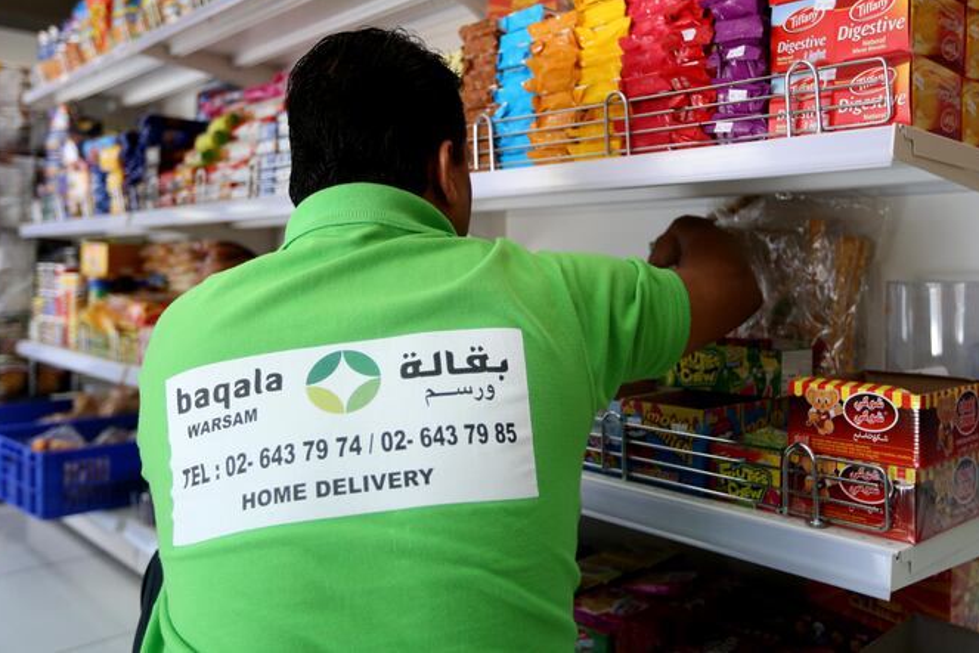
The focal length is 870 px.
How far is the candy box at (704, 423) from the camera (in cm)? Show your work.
Edges: (621, 410), (784, 425)
Actual span ≈ 25.3 cm
Apparent span = √((784 − 621)² + (425 − 410)²) = 164 px
Depth = focal length × actual span ÷ apparent span = 870 × 25.3 ÷ 164 = 134.2 cm
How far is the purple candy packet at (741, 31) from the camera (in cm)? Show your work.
Edges: (714, 32), (769, 25)
Actual span ≈ 8.2 cm
Apparent span = √((769 − 714)² + (32 − 25)²) = 55 px
Depth = focal length × actual span ÷ apparent span = 870 × 8.2 ÷ 55 = 129.7 cm
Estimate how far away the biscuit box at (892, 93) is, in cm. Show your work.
Edges: (822, 92), (962, 103)
Actual span ≈ 18.0 cm
Apparent span = √((962 − 822)² + (103 − 92)²) = 140 px
Depth = focal length × actual span ÷ apparent span = 870 × 18.0 ÷ 140 = 111.9 cm
